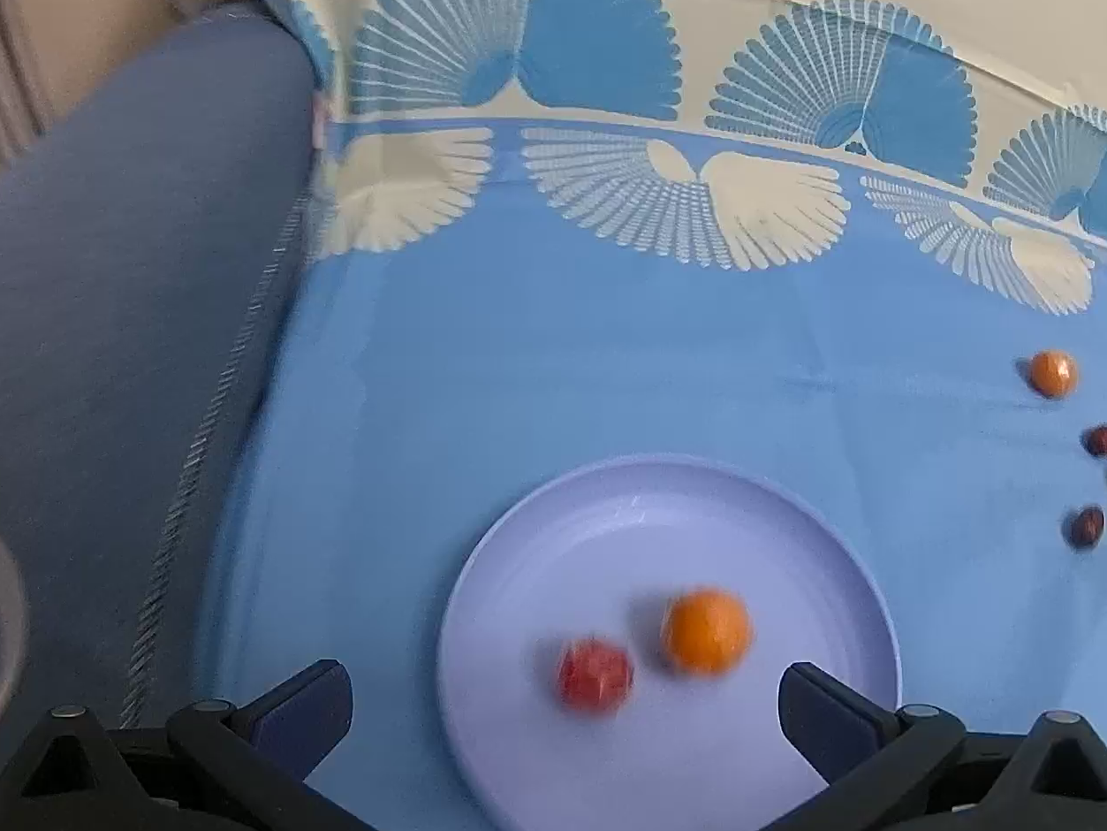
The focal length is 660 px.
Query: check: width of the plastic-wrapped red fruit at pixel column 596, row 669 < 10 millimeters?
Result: no
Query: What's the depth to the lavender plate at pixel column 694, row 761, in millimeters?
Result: I'd say 260 millimeters.
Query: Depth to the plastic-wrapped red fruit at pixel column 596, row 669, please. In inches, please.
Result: Roughly 10.1 inches from the viewpoint.
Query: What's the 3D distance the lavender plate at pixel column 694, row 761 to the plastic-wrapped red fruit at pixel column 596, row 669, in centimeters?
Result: Just about 6.0 centimeters.
